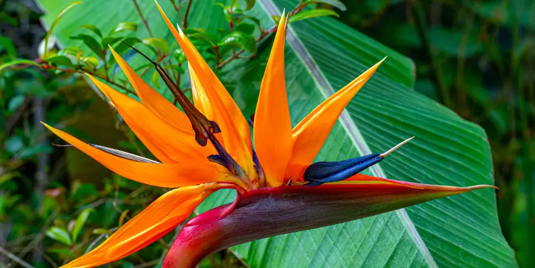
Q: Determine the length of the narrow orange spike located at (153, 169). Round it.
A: Approximately 10 cm
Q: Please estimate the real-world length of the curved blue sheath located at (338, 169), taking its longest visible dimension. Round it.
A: Approximately 4 cm
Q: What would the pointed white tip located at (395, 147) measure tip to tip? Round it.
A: Approximately 2 cm
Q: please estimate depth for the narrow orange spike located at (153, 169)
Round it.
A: Approximately 37 cm
